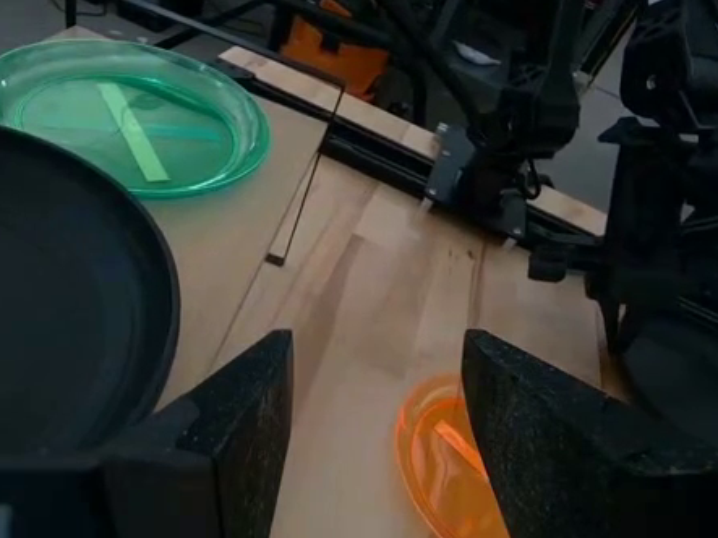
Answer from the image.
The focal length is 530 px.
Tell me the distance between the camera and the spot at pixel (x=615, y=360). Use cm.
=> about 55.4 centimetres
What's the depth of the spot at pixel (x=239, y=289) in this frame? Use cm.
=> about 24.7 centimetres
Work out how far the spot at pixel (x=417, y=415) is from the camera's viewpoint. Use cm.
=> about 41.3 centimetres
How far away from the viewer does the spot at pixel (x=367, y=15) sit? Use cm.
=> about 265.4 centimetres
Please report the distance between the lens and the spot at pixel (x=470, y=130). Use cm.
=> about 60.6 centimetres
